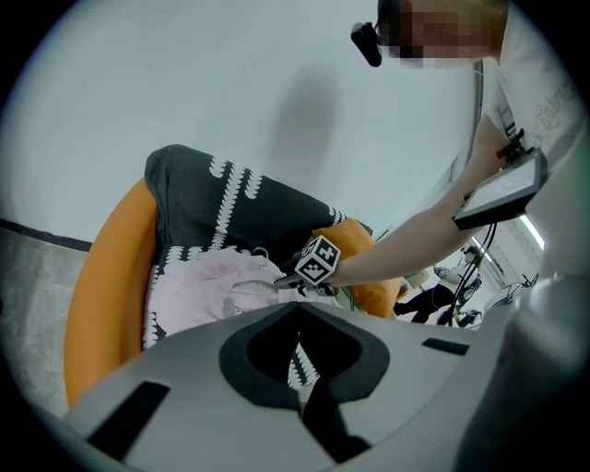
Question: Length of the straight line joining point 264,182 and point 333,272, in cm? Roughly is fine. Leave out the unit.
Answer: 37

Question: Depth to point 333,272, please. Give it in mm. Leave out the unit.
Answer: 307

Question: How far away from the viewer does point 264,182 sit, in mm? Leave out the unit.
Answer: 469

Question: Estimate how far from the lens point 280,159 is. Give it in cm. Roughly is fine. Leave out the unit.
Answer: 48

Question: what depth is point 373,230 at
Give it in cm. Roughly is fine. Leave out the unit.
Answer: 124

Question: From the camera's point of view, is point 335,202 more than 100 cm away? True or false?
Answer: False

